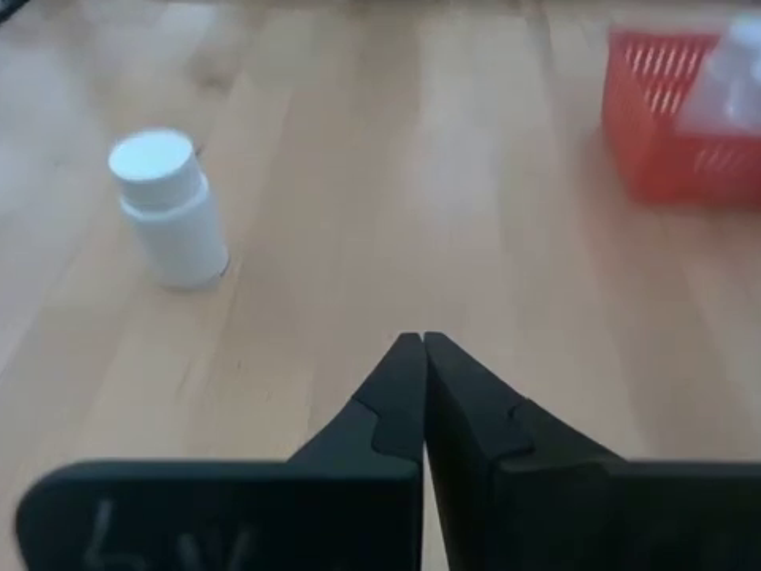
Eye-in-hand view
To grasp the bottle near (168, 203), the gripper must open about 3.7 centimeters.
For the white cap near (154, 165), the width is 3.3 centimeters.
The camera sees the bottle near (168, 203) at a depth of 22.5 centimeters.
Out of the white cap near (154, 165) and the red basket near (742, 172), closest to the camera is the white cap.
